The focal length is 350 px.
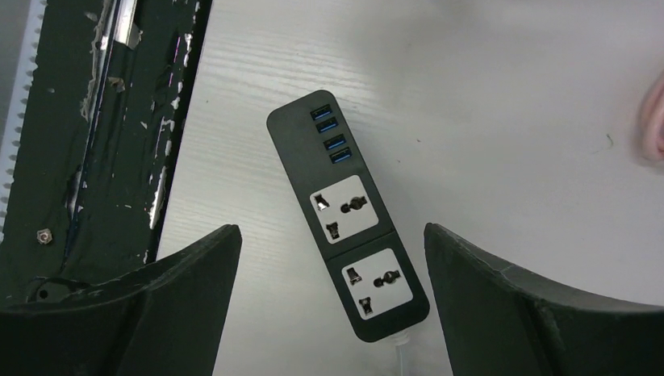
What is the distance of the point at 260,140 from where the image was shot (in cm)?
25.8

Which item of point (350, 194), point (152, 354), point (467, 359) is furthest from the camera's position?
point (350, 194)

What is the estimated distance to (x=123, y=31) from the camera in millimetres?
262

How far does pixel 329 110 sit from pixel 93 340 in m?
0.188

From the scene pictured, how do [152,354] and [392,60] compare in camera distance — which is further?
[392,60]

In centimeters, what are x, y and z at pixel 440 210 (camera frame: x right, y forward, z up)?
(7.9, 25.2, -1.7)

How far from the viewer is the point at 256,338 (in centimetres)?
25.6

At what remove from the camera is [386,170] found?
25.4 centimetres

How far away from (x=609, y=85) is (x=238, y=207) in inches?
11.15

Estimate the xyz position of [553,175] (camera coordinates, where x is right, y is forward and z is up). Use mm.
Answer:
(160, 249, 9)

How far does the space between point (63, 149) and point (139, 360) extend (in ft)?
0.835

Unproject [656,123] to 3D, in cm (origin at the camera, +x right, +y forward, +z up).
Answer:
(21.2, 22.6, 4.2)

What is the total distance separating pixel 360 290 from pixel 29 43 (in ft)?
0.998

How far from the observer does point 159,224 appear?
0.862 ft

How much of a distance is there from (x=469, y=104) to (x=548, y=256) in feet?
0.403

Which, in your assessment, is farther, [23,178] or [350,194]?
[23,178]

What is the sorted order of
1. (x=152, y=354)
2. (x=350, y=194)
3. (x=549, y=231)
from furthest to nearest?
(x=549, y=231)
(x=350, y=194)
(x=152, y=354)

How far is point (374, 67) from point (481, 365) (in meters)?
0.214

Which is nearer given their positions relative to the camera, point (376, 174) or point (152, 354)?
point (152, 354)

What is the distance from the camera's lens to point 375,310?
208mm

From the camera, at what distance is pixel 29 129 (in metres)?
0.262

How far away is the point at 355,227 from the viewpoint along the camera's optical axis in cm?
21.4

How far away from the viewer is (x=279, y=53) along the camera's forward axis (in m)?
0.259
